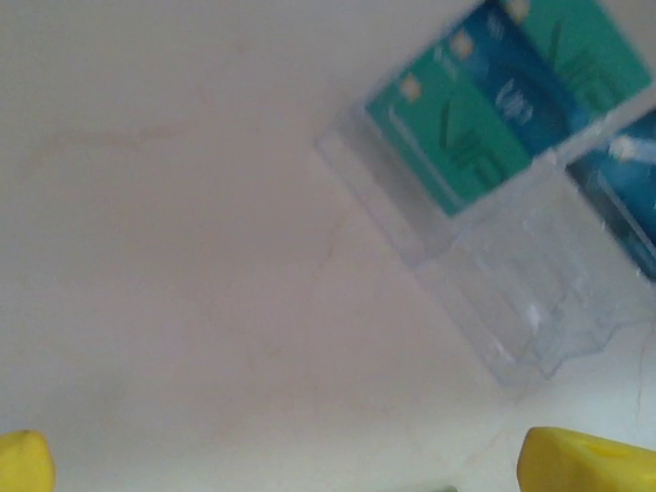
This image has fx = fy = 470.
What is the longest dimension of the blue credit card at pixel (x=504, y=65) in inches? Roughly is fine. About 3in.
